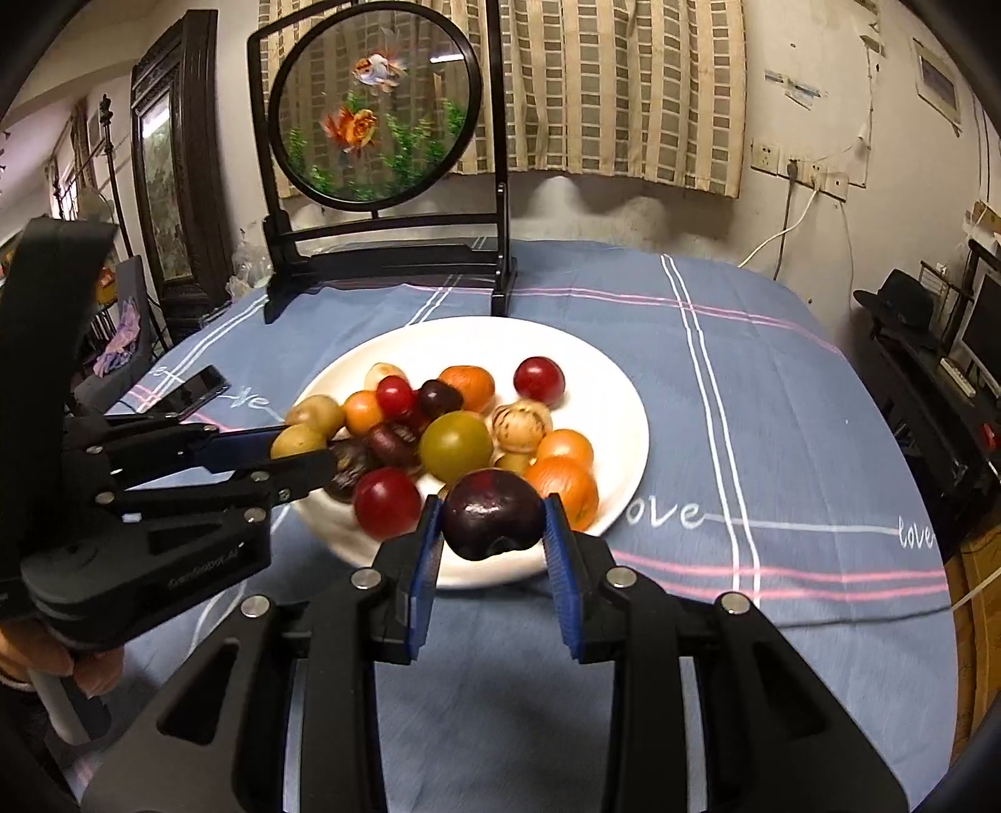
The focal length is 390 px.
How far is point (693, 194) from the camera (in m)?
0.821
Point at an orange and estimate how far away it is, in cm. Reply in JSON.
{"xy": [550, 475], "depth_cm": 18.9}
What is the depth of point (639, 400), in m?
0.258
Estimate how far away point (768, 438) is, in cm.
24.7
